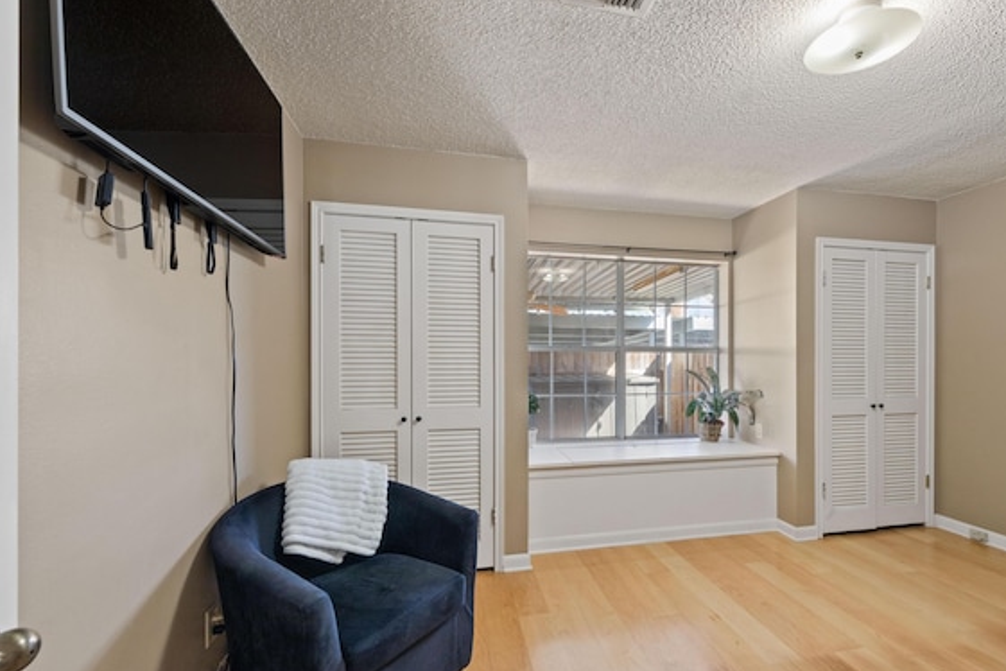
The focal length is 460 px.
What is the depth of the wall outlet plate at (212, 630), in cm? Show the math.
Edges: (210, 608), (210, 647)
Actual span: about 13.0 cm
Span in pixels = 647 - 608 = 39 px
Distance from the camera = focal length * actual span / span in pixels = 460 * 13.0 / 39 = 153.3 cm
